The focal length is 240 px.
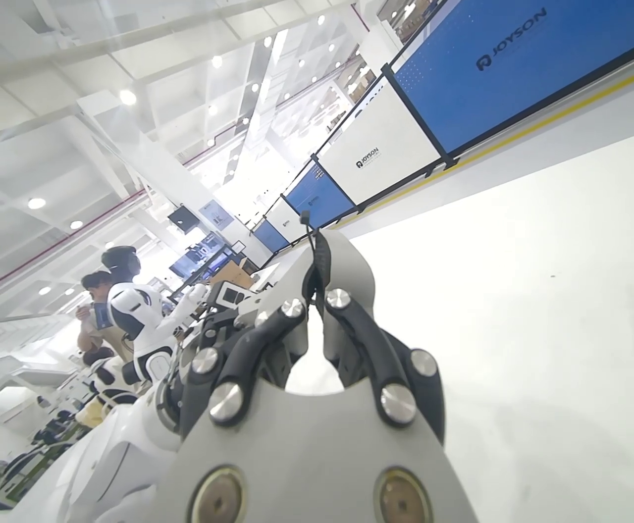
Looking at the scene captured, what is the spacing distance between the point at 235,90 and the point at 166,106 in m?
1.549

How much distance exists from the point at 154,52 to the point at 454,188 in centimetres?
527.0

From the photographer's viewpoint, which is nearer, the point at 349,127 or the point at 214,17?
the point at 349,127

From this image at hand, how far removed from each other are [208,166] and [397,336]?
6890 mm

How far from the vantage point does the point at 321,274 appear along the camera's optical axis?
0.109 m

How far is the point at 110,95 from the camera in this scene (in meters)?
3.479

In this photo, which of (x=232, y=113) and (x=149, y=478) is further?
(x=232, y=113)

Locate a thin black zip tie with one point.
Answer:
(305, 218)

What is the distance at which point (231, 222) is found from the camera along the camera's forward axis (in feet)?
14.543

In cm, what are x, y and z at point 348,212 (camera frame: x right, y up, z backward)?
(42.7, 56.3, -342.1)

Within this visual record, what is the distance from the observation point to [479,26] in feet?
4.938

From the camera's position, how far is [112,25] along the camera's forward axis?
3358 mm

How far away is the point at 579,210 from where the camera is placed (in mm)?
253

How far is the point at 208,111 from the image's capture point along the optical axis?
5.049 m

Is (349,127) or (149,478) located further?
(349,127)

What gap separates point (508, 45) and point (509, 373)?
224.8 cm

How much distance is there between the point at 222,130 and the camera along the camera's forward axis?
5.831 meters

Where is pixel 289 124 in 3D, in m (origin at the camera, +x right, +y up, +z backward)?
(-0.886, 3.551, -6.319)
